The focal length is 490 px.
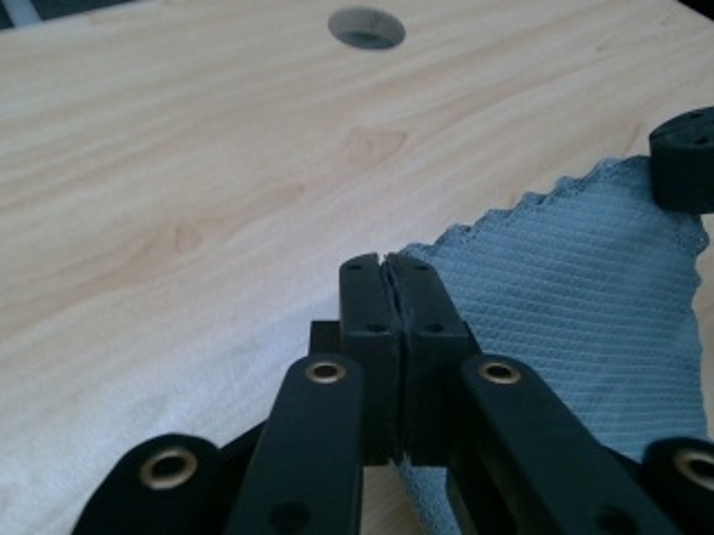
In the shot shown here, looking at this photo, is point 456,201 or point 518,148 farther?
point 518,148

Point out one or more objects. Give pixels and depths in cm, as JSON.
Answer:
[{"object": "zigzag-edged cloth", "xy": [576, 284], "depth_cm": 12.8}]

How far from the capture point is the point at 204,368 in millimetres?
170

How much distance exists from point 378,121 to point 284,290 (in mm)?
116

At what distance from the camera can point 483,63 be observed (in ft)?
0.995

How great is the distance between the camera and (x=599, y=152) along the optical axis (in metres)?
0.269

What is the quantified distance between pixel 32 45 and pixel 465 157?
0.241 metres

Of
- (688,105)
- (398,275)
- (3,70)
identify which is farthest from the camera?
(688,105)

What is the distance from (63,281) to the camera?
0.592 feet

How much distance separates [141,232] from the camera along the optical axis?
19.8cm

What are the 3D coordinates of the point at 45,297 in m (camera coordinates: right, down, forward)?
(-0.117, 0.011, 0.176)

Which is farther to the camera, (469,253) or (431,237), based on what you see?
(431,237)

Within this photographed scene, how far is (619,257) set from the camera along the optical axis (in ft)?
0.432

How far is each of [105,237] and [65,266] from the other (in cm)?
1.9

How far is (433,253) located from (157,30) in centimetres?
25.0

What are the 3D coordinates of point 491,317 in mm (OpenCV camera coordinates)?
(33, 12, 120)

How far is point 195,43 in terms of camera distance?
27.5 cm

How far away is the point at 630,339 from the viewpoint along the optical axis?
14.3cm
